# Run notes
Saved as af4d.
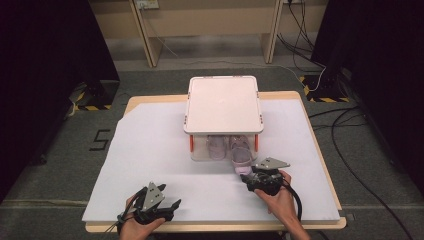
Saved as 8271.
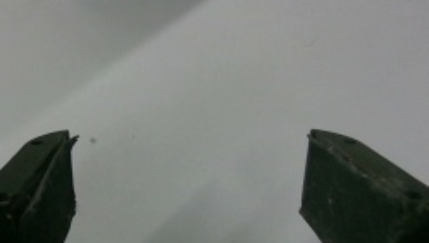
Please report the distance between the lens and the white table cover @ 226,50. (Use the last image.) Approximately 18.3 cm.
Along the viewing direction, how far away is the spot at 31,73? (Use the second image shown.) Approximately 17.8 cm.
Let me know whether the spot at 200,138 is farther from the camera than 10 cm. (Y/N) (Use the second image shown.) Y.
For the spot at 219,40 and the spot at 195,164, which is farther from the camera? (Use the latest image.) The spot at 219,40.
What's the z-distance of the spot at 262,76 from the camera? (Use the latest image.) Approximately 17.4 cm.
